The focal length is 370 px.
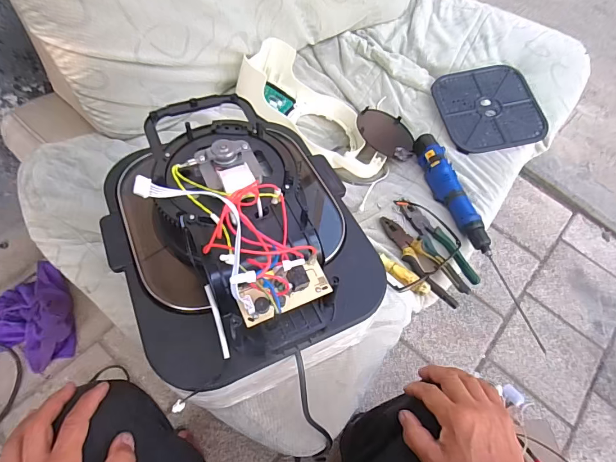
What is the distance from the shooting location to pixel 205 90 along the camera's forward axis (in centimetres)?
70.1

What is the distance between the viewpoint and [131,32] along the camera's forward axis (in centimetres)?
55.5

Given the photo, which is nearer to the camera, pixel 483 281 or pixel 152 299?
pixel 152 299

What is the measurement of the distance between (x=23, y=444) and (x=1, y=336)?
0.648 m

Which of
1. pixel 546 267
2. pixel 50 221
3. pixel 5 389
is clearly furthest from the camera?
pixel 546 267

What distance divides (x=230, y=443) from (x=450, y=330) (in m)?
0.610

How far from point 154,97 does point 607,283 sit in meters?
1.272

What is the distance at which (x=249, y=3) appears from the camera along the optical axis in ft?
2.322

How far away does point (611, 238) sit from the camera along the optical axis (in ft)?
3.768

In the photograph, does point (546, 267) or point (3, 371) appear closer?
point (3, 371)

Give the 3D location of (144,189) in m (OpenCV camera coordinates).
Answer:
(-0.119, -0.030, 0.272)

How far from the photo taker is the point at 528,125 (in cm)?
80.1

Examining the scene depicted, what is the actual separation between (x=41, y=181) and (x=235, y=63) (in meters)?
0.405

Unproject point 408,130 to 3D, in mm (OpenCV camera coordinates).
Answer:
(224, -224, 833)

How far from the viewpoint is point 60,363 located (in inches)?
33.75

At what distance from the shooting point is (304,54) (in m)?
0.890

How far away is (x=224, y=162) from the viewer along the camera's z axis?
397 mm

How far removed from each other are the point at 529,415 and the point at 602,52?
154.7 cm

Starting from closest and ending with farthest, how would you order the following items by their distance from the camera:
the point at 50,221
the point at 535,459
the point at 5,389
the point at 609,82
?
the point at 50,221, the point at 535,459, the point at 5,389, the point at 609,82

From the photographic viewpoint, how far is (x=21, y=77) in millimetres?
767

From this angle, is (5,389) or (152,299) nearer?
(152,299)

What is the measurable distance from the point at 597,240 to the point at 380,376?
81.0 cm

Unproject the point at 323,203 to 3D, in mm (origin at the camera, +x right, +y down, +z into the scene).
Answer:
(20, -36, 483)
